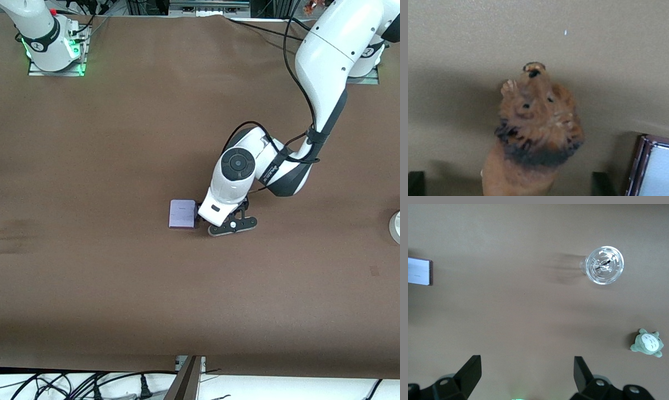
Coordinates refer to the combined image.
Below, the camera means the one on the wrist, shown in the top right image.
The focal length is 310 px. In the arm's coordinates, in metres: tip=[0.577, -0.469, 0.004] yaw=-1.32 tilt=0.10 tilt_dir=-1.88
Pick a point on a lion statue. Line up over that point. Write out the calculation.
Lion statue: pixel (530, 149)
Spot straight below the gripper: (509, 181)
Error right in the picture ~ 0.007 m
Error up in the picture ~ 0.037 m
Picture right, in the arm's axes = (cos(yaw), sin(yaw)) = (cos(-1.32), sin(-1.32)) = (0.248, -0.969)
Picture up, in the arm's axes = (-sin(yaw), cos(yaw)) = (0.969, 0.248)
Move = error right * picture right + error up * picture up = 0.007 * (0.248, -0.969) + 0.037 * (0.969, 0.248) = (0.038, 0.002) m
Goal = tip + move = (0.577, -0.469) + (0.038, 0.002) = (0.615, -0.467) m
Distance to move = sqrt(0.038**2 + 0.002**2) = 0.038 m
Lined up before moving (within 0.02 m)? 0.038 >= 0.02, so no
